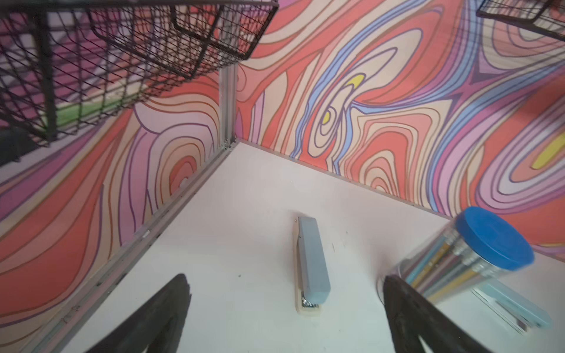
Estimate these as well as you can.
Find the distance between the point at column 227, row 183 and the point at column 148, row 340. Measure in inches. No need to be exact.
16 in

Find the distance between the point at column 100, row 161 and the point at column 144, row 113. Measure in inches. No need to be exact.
4 in

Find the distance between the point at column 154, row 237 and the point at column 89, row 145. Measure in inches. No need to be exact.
7 in

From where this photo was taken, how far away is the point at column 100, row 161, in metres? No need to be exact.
0.27 m

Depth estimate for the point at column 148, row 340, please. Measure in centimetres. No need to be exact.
7 cm

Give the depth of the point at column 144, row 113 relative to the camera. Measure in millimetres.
313 mm

